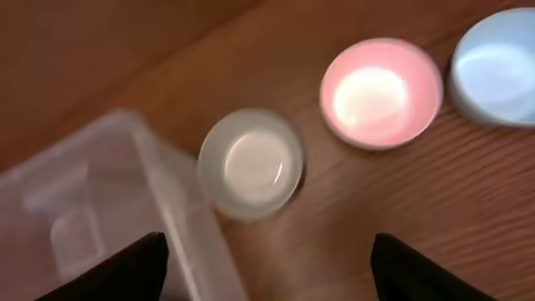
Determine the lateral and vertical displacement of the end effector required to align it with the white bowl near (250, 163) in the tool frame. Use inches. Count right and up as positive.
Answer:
(-0.8, -3.5)
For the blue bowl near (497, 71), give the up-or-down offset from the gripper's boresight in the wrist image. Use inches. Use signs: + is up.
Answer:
+1.0
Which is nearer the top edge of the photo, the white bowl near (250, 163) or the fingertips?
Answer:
the white bowl near (250, 163)
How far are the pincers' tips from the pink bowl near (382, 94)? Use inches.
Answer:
11.1
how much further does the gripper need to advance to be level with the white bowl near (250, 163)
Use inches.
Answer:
9.4
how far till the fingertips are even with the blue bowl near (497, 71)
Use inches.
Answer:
9.6
